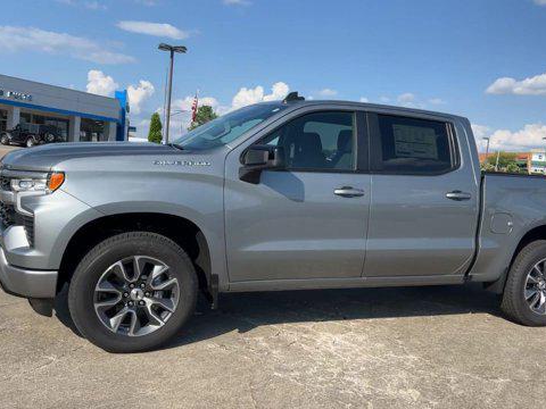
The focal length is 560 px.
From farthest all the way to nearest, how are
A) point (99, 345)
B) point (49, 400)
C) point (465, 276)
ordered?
point (465, 276), point (99, 345), point (49, 400)

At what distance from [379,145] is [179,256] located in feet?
6.06

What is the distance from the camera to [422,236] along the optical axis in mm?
4611

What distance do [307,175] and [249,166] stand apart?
51 centimetres

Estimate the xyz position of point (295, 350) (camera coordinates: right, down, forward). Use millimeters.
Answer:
(167, 1089, 4134)

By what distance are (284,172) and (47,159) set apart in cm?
163

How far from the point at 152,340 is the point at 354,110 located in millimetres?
2371

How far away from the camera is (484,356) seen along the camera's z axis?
4.26 metres

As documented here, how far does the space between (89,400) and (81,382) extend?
0.82 feet

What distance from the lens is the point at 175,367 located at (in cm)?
374

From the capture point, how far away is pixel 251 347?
13.7 feet

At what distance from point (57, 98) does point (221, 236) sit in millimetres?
50351

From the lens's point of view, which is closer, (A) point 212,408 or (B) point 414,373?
(A) point 212,408

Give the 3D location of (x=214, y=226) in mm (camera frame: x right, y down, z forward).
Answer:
(-414, 157, 3974)

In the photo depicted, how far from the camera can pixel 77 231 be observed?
12.3 feet

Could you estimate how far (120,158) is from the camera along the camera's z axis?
3798mm

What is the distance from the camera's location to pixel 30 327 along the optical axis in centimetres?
426

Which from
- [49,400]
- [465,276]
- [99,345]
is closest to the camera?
[49,400]

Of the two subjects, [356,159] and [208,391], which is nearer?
[208,391]

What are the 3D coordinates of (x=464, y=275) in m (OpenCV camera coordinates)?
(1.73, 0.64, 4.93)

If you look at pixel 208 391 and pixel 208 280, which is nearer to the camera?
pixel 208 391

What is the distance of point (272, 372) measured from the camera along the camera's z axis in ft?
12.2

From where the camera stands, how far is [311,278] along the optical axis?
4.35m
